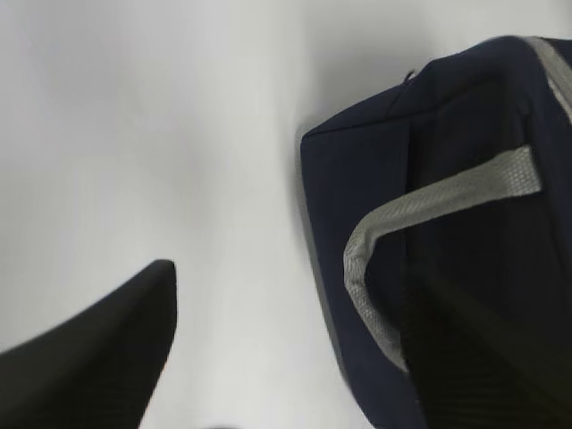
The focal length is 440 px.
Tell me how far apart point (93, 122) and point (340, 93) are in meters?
0.204

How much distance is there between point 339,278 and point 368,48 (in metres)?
0.206

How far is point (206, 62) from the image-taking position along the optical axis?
36.3 cm

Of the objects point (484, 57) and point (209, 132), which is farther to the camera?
point (209, 132)

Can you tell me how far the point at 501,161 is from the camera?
0.185 m

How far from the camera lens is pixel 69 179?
1.092 feet

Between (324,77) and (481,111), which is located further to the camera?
(324,77)

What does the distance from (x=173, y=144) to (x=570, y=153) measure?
267mm

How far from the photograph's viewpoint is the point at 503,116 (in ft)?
0.634

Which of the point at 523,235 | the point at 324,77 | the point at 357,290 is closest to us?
the point at 523,235

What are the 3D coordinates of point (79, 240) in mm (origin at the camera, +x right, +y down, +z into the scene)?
(-154, 31, 330)

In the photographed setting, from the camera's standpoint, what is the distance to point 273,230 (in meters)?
0.359

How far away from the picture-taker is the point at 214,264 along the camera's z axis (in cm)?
34.7

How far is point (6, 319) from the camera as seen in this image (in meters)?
0.316

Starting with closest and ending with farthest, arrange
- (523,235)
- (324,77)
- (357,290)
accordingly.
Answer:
(523,235)
(357,290)
(324,77)

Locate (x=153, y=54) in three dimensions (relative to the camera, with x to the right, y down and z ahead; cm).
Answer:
(-10.6, -11.6, 35.5)

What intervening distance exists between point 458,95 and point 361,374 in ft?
0.723

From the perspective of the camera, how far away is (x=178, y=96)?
1.166 feet

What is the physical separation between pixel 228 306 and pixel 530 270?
0.222 meters

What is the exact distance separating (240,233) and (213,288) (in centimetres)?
4.8

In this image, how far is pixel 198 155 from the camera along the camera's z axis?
0.354 m

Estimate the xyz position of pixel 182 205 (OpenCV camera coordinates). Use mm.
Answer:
(-82, 4, 347)
